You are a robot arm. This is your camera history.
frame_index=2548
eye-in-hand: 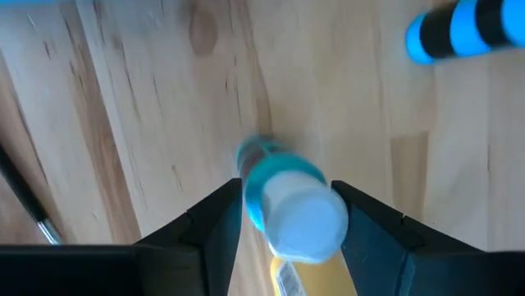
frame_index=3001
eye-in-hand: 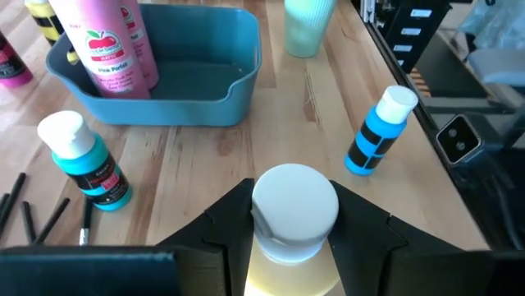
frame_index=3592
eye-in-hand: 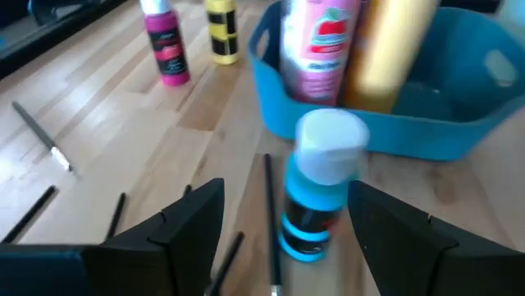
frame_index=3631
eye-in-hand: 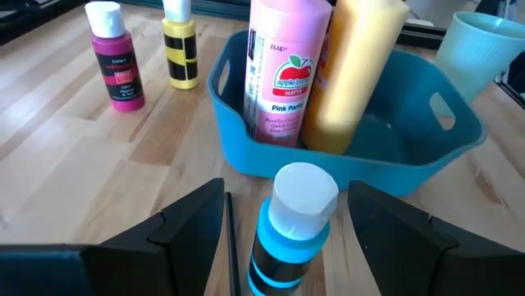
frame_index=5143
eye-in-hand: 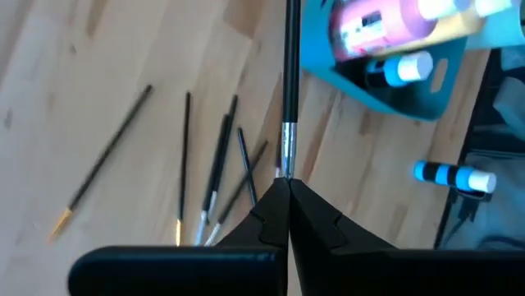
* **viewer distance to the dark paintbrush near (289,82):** 10.8 cm
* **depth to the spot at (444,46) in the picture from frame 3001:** 213.9 cm
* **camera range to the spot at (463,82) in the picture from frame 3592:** 25.0 cm
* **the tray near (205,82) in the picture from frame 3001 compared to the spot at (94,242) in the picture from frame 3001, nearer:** the spot at (94,242) in the picture from frame 3001
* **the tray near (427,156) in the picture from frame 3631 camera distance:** 23.6 cm
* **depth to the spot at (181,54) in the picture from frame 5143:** 25.8 cm
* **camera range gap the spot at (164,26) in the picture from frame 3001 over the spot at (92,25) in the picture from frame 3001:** 12.0 cm
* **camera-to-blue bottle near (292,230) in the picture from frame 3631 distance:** 10.4 cm
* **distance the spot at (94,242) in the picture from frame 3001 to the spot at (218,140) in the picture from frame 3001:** 15.1 cm
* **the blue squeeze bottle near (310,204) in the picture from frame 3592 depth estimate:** 12.2 cm
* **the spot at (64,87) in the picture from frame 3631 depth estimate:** 29.7 cm
